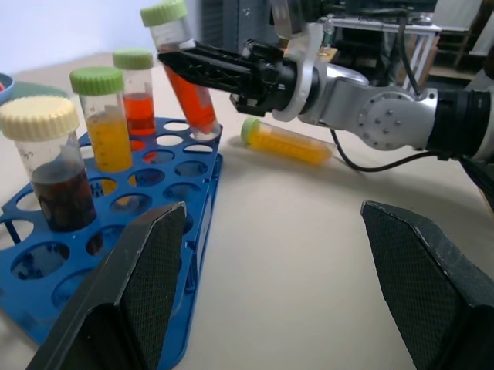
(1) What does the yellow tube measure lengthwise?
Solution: 11.2 centimetres
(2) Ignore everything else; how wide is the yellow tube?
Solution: 3.2 centimetres
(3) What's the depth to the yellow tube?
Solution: 37.1 centimetres
